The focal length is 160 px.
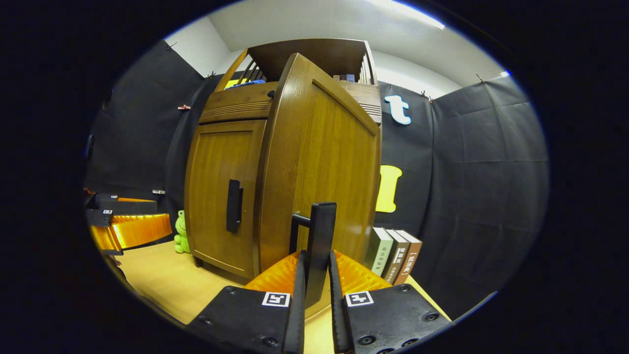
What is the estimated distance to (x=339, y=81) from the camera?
0.365 m

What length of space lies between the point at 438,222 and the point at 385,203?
415 mm

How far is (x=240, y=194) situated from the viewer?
36.2 cm

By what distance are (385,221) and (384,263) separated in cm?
55.2

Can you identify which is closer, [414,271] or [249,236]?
[249,236]

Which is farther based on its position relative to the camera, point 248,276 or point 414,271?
point 414,271

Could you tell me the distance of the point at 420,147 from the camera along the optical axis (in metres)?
0.909

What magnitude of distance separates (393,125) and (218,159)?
103.2 cm

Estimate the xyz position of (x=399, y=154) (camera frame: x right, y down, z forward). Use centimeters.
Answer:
(55.4, -19.6, 91.5)

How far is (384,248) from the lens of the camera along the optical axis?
419 millimetres

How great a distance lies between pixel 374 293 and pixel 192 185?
525 millimetres

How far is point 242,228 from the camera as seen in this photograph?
1.203 feet

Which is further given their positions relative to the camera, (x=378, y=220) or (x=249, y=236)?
(x=378, y=220)

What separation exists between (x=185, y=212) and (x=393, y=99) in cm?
140.6

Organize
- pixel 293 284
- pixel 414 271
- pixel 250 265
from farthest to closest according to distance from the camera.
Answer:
pixel 414 271 > pixel 250 265 > pixel 293 284

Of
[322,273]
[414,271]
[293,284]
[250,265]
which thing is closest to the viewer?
[293,284]

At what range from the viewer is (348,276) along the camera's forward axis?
83 millimetres

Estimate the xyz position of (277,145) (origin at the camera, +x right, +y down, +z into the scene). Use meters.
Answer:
(-0.030, -0.032, 0.122)

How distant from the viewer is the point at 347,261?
4.20 inches

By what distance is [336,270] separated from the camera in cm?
9.4

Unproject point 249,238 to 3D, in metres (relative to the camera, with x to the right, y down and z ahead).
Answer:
(-0.173, 0.173, 0.366)

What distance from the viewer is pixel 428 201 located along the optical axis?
896 millimetres

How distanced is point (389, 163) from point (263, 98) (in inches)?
32.95
